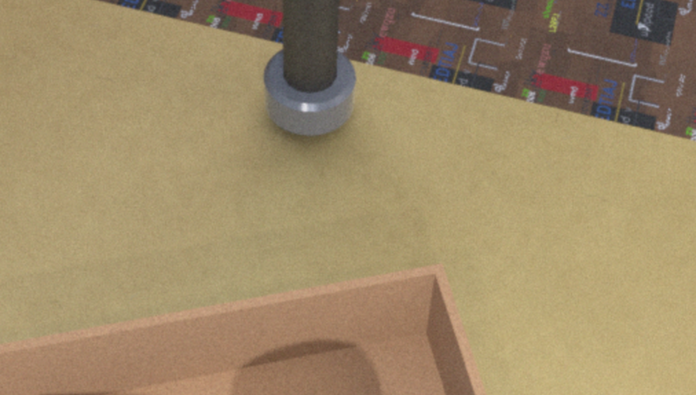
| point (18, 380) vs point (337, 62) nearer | point (18, 380) |
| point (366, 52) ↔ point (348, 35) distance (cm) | 4.5 |
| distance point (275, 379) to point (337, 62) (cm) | 25.7 |
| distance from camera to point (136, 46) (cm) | 105.6 |
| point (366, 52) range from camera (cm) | 200.6 |
